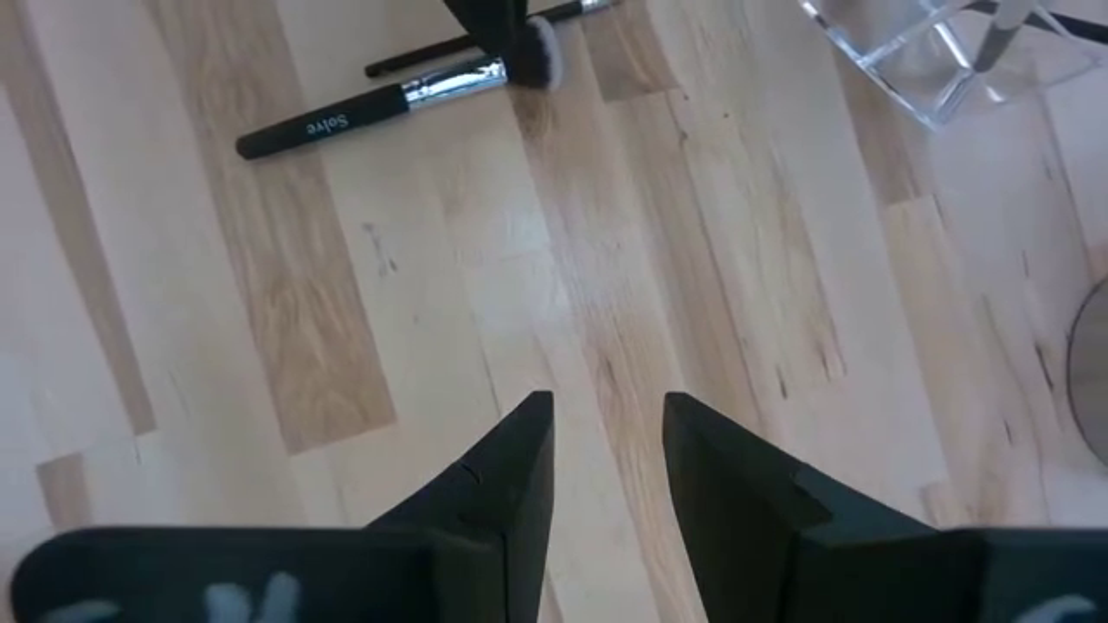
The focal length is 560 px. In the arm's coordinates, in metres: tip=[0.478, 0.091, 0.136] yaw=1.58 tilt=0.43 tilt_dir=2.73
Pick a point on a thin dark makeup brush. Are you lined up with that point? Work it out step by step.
Thin dark makeup brush: at (440, 52)
Spot straight below the gripper: (518, 365)
Error right in the image: about -0.037 m
Error up in the image: about 0.140 m
Image right, in the arm's axes = (cos(yaw), sin(yaw)) = (cos(1.58), sin(1.58)) = (-0.009, 1.000)
Image up, in the arm's axes = (-sin(yaw), cos(yaw)) = (-1.000, -0.009)
Move = error right * image right + error up * image up = -0.037 * (-0.009, 1.000) + 0.140 * (-1.000, -0.009) = (-0.140, -0.038) m
Goal = tip + move = (0.478, 0.091) + (-0.140, -0.038) = (0.338, 0.053) m
Distance to move = sqrt((-0.140)^2 + (-0.038)^2) = 0.145 m
Lined up (within 0.02 m)? 0.145 >= 0.02, so no
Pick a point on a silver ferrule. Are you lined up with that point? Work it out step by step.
Silver ferrule: at (475, 77)
Spot straight below the gripper: (518, 365)
Error right in the image: about -0.021 m
Error up in the image: about 0.130 m
Image right, in the arm's axes = (cos(yaw), sin(yaw)) = (cos(1.58), sin(1.58)) = (-0.009, 1.000)
Image up, in the arm's axes = (-sin(yaw), cos(yaw)) = (-1.000, -0.009)
Move = error right * image right + error up * image up = -0.021 * (-0.009, 1.000) + 0.130 * (-1.000, -0.009) = (-0.130, -0.022) m
Goal = tip + move = (0.478, 0.091) + (-0.130, -0.022) = (0.348, 0.069) m
Distance to move = sqrt((-0.130)^2 + (-0.022)^2) = 0.132 m
Lined up (within 0.02 m)? 0.132 >= 0.02, so no
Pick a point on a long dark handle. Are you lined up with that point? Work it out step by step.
Long dark handle: at (378, 104)
Spot straight below the gripper: (518, 365)
Error right in the image: about -0.062 m
Error up in the image: about 0.112 m
Image right, in the arm's axes = (cos(yaw), sin(yaw)) = (cos(1.58), sin(1.58)) = (-0.009, 1.000)
Image up, in the arm's axes = (-sin(yaw), cos(yaw)) = (-1.000, -0.009)
Move = error right * image right + error up * image up = -0.062 * (-0.009, 1.000) + 0.112 * (-1.000, -0.009) = (-0.111, -0.063) m
Goal = tip + move = (0.478, 0.091) + (-0.111, -0.063) = (0.367, 0.028) m
Distance to move = sqrt((-0.111)^2 + (-0.063)^2) = 0.128 m
Lined up (within 0.02 m)? 0.128 >= 0.02, so no
